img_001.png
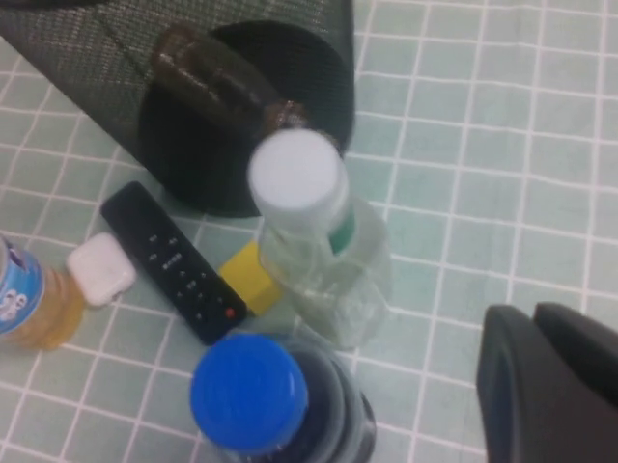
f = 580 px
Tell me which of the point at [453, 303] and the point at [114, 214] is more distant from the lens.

the point at [114, 214]

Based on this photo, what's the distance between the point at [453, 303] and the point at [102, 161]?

34.6 centimetres

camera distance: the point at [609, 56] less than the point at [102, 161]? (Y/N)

Y

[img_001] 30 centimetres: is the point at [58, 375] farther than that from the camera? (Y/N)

Y

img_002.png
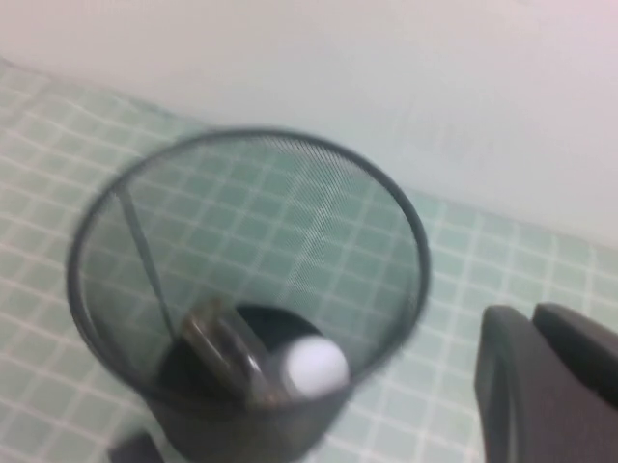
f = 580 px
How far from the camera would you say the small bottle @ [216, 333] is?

57.2 centimetres

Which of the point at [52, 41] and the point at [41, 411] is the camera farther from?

the point at [52, 41]

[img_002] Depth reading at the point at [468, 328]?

66.5 centimetres

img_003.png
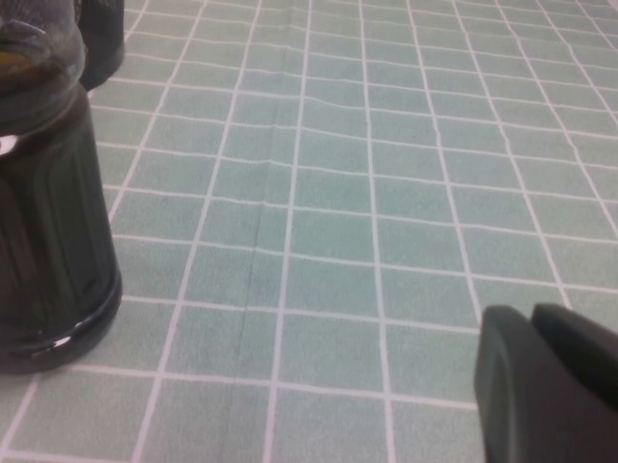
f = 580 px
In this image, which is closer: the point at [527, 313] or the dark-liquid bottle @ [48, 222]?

the dark-liquid bottle @ [48, 222]

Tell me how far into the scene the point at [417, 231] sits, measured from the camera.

33.8 centimetres

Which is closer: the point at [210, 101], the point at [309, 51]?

the point at [210, 101]

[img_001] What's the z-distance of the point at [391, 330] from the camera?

41.5 centimetres

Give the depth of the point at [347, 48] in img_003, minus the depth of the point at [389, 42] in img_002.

-9.8 centimetres

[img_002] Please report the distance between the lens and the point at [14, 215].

73.0 centimetres

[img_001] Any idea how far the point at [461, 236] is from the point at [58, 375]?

32.1 centimetres

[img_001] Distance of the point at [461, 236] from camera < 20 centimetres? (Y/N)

N

